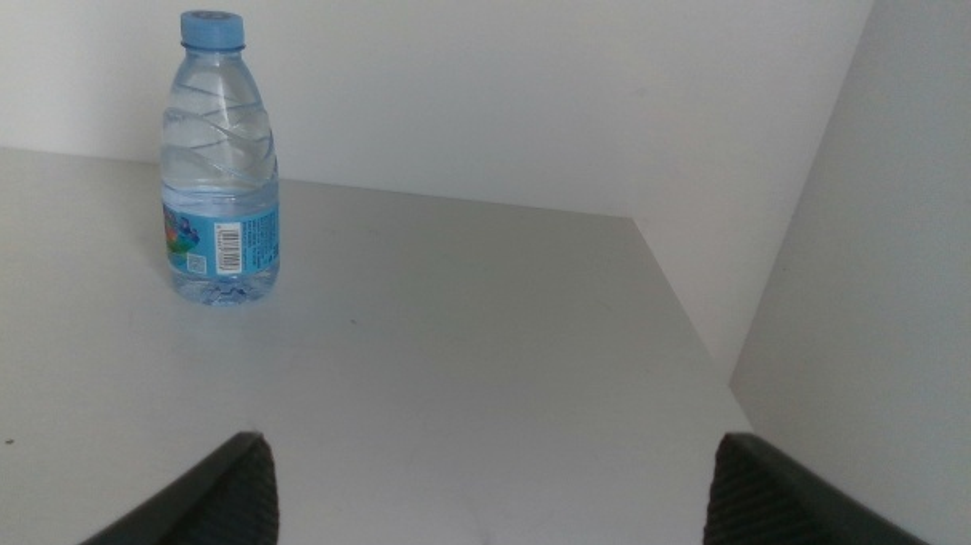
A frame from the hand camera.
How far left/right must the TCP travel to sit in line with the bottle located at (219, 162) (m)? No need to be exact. 0.14m left.
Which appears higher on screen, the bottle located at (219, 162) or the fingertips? The bottle located at (219, 162).
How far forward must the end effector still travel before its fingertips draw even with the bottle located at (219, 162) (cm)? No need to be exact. 30cm.
